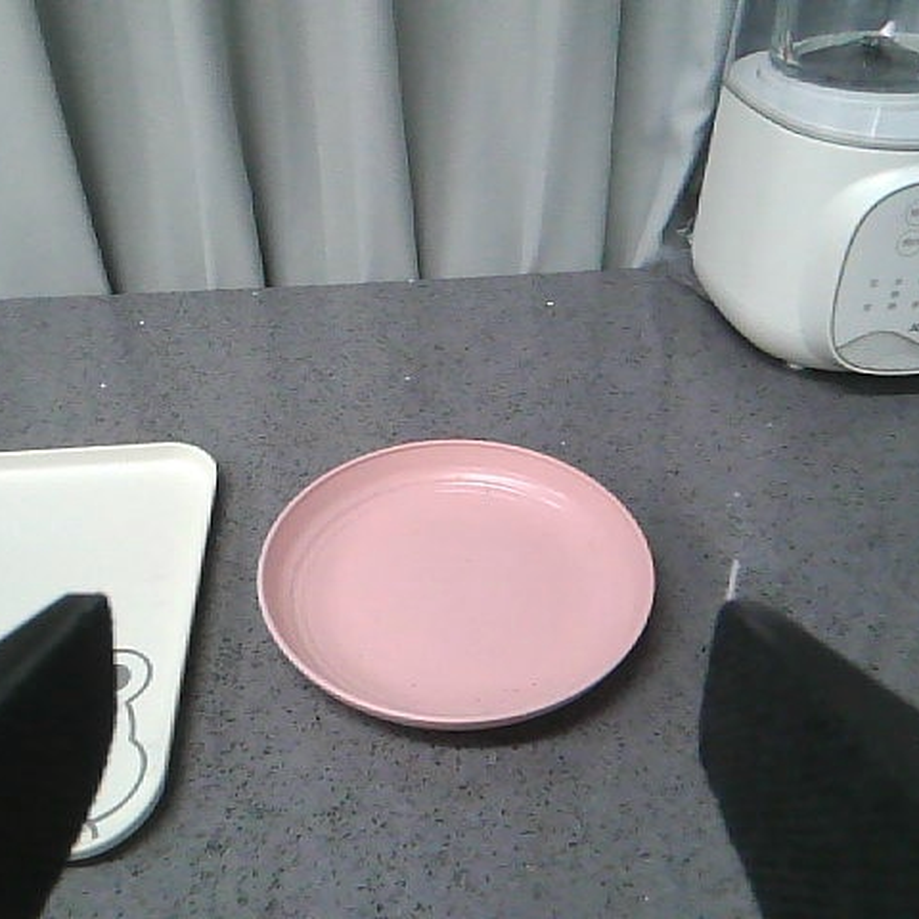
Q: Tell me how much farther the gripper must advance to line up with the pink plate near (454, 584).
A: 33 centimeters
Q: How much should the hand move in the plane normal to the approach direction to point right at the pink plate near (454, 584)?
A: 2 centimeters right; 18 centimeters down
